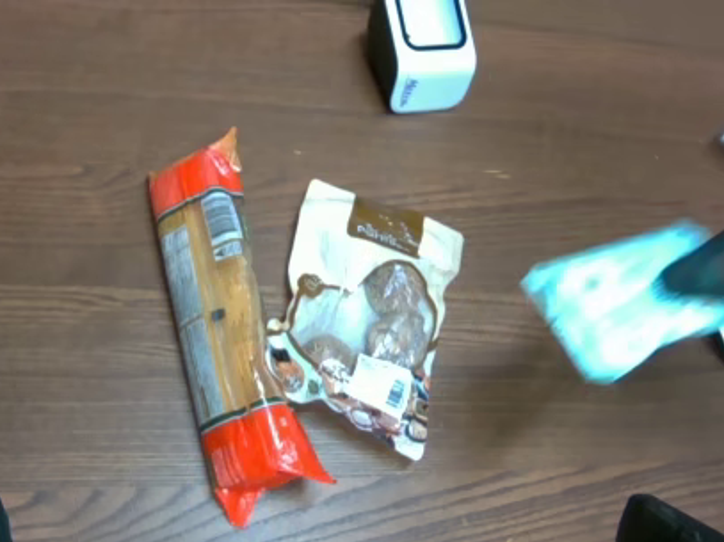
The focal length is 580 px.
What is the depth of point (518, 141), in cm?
62.6
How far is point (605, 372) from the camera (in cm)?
34.2
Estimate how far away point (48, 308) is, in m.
0.451
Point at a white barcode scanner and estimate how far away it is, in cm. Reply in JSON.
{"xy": [420, 41], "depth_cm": 56.2}
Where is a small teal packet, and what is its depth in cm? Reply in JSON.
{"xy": [614, 317], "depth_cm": 34.6}
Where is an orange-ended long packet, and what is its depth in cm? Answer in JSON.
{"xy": [255, 441], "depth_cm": 38.9}
